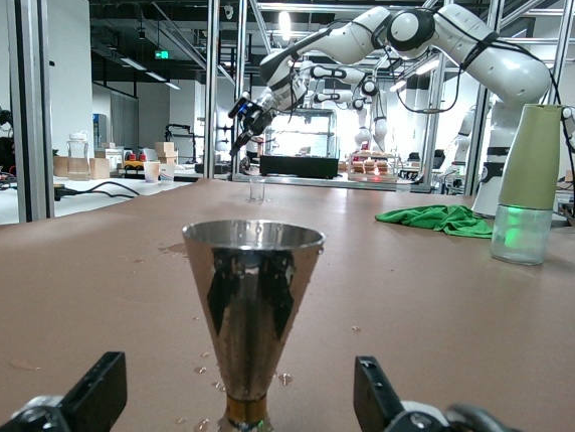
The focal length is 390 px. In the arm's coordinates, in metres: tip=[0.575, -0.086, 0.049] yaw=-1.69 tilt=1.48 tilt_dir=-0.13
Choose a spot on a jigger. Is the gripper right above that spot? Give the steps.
Jigger: at (253, 294)
Where the gripper would land: (240, 413)
Error right in the picture ≈ 0.005 m
Error up in the picture ≈ -0.020 m (as if seen from straight overhead; perspective puts the point's pixel above the landing spot)
Picture right, in the arm's axes = (cos(yaw), sin(yaw)) = (cos(-1.69), sin(-1.69)) = (-0.119, -0.993)
Picture up, in the arm's axes = (-sin(yaw), cos(yaw)) = (0.993, -0.119)
Move = error right * picture right + error up * picture up = 0.005 * (-0.119, -0.993) + (-0.020) * (0.993, -0.119) = (-0.020, -0.003) m
Goal = tip + move = (0.575, -0.086) + (-0.020, -0.003) = (0.555, -0.089) m
Distance to move = sqrt((-0.020)^2 + (-0.003)^2) = 0.02022 m
Lined up (within 0.02 m)? 0.02022 >= 0.02, so no
